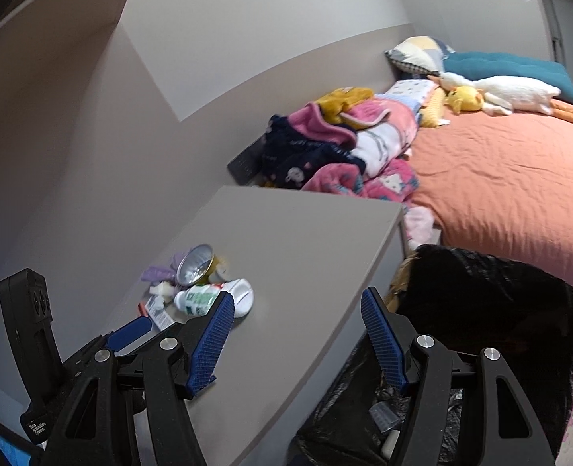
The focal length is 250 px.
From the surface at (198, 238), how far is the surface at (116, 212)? 217 mm
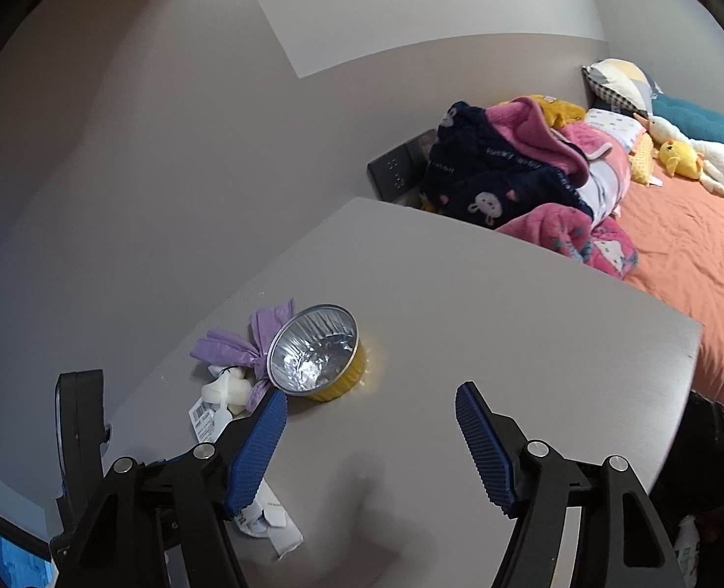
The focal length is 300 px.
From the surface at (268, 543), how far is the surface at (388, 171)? 528 mm
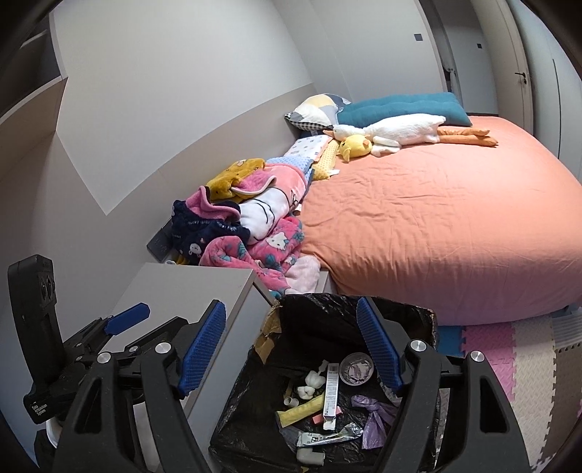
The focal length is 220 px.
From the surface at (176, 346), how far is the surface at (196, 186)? 900 mm
